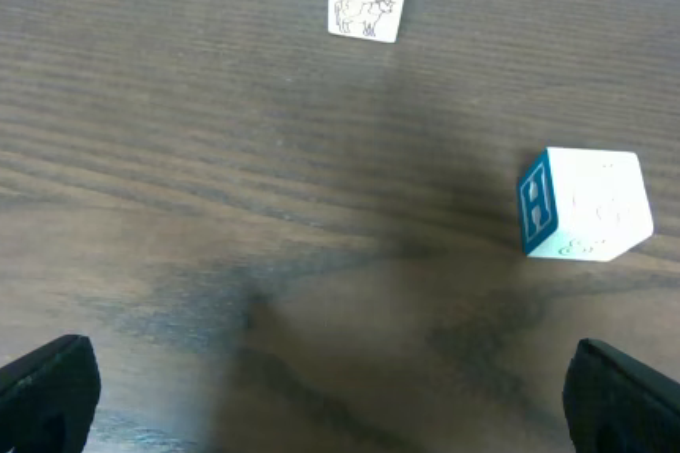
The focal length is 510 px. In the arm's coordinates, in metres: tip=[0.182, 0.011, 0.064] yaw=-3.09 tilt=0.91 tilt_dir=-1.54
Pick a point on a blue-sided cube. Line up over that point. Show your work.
Blue-sided cube: at (535, 190)
Going straight down, the gripper lands at: (317, 394)
Offset right in the picture ≈ 0.073 m
Offset up in the picture ≈ 0.065 m
Picture right, in the arm's axes = (cos(yaw), sin(yaw)) = (cos(-3.09), sin(-3.09)) = (-0.999, -0.052)
Picture up, in the arm's axes = (-sin(yaw), cos(yaw)) = (0.052, -0.999)
Move = offset right × picture right + offset up × picture up = 0.073 × (-0.999, -0.052) + 0.065 × (0.052, -0.999) = (-0.070, -0.069) m
Goal = tip + move = (0.182, 0.011) + (-0.070, -0.069) = (0.112, -0.058) m
Length of the move = √((-0.070)² + (-0.069)²) = 0.098 m
Lined up already (within 0.02 m)? 0.098 ≥ 0.02, so no
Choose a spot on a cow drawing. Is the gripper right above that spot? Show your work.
Cow drawing: at (352, 11)
Going straight down, the gripper lands at: (317, 394)
Offset right in the picture ≈ 0.012 m
Offset up in the picture ≈ 0.146 m
Picture right, in the arm's axes = (cos(yaw), sin(yaw)) = (cos(-3.09), sin(-3.09)) = (-0.999, -0.052)
Picture up, in the arm's axes = (-sin(yaw), cos(yaw)) = (0.052, -0.999)
Move = offset right × picture right + offset up × picture up = 0.012 × (-0.999, -0.052) + 0.146 × (0.052, -0.999) = (-0.004, -0.146) m
Goal = tip + move = (0.182, 0.011) + (-0.004, -0.146) = (0.178, -0.135) m
Length of the move = √((-0.004)² + (-0.146)²) = 0.146 m
Lined up (within 0.02 m)? 0.146 ≥ 0.02, so no
